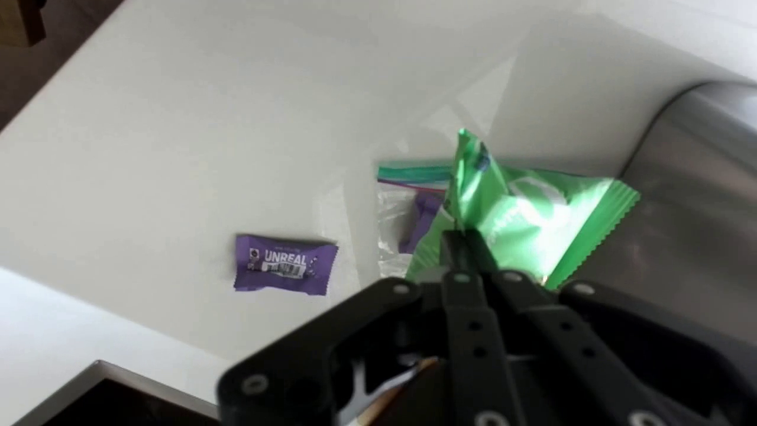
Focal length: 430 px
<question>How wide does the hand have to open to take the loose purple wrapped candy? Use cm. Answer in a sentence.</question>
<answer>For the loose purple wrapped candy, the width is 3.8 centimetres.</answer>
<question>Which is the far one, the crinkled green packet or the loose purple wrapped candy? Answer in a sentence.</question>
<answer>Between the crinkled green packet and the loose purple wrapped candy, the object deeper in the scene is the loose purple wrapped candy.</answer>
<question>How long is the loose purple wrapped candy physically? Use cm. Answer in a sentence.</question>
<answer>The object referred to as the loose purple wrapped candy is roughly 7.2 centimetres long.</answer>
